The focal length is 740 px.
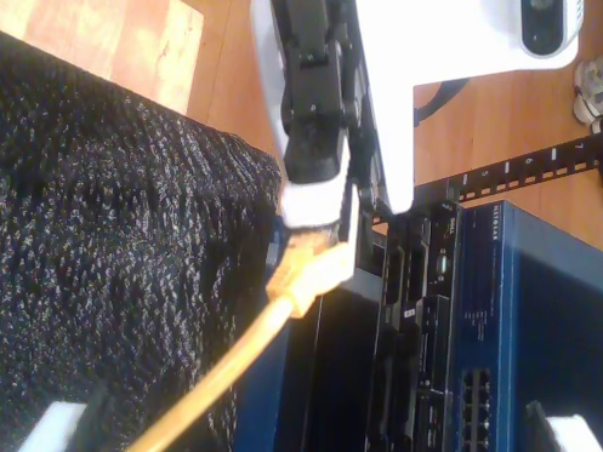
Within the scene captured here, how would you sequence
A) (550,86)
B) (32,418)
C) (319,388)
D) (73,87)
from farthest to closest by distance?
(550,86), (319,388), (73,87), (32,418)

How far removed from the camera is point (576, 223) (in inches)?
107.03

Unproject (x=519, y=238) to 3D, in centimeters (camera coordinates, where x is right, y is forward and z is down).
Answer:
(18.5, 62.2, 1.0)

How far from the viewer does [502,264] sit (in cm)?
59.9

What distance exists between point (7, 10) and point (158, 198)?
22.4 cm

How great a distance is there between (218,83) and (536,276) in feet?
4.326

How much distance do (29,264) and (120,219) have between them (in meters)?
0.084

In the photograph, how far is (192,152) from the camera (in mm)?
682

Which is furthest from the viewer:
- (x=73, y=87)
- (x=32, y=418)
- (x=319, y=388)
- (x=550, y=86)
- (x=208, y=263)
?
(x=550, y=86)

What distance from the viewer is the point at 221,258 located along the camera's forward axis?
689mm

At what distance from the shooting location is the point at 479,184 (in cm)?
64.7

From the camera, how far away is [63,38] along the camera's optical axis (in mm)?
719

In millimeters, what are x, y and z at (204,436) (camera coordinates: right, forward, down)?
(-86, 658, 187)

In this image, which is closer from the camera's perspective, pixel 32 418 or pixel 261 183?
pixel 32 418

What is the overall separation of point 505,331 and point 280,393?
0.252 metres

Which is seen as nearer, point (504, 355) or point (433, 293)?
point (504, 355)

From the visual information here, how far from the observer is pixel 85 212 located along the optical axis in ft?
1.989

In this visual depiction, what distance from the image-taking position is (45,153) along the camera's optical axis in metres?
0.591

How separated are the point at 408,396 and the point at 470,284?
0.108 metres

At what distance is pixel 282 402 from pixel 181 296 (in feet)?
0.551

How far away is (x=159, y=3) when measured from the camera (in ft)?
2.645

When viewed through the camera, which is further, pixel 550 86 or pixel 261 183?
pixel 550 86

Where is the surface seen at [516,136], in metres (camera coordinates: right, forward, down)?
(0.746, 2.559, -0.312)
